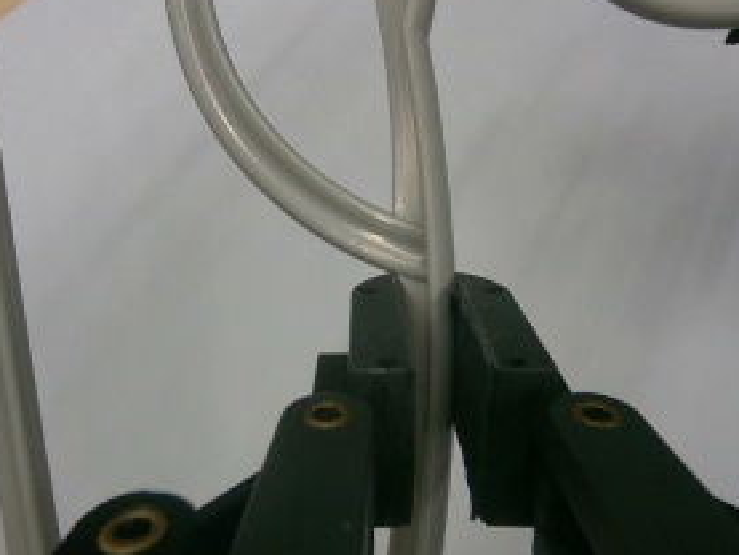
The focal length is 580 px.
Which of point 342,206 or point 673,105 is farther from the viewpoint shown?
point 673,105

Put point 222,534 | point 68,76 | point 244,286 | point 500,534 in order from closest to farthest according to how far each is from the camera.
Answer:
point 222,534 → point 500,534 → point 244,286 → point 68,76

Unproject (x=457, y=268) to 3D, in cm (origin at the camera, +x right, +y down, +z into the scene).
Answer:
(4.9, -0.5, 31.9)

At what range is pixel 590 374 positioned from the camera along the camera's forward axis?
0.985 ft

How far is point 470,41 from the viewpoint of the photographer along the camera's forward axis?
0.388 meters

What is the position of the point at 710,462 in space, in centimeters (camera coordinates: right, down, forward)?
(17.3, 9.4, 28.7)

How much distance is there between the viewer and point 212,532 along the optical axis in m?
0.061

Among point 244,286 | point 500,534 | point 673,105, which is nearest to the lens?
point 500,534

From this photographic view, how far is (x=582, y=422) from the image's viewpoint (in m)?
0.066

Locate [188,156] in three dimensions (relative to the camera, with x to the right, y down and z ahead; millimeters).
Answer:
(-103, -69, 331)

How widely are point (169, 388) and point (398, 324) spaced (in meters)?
0.225

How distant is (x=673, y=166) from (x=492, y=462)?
0.350 m

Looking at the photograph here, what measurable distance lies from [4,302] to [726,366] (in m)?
0.336

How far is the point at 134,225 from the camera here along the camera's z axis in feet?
1.018

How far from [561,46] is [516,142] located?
9.3 cm

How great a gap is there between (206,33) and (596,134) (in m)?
0.326

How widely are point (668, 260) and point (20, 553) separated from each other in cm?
33.8

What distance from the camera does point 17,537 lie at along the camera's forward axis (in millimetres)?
93

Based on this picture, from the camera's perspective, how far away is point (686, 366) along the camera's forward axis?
1.008 ft

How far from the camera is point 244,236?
314 mm

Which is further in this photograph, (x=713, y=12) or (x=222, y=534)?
(x=713, y=12)

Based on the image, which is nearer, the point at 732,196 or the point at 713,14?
the point at 713,14

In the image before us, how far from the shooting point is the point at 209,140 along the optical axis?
0.337 m
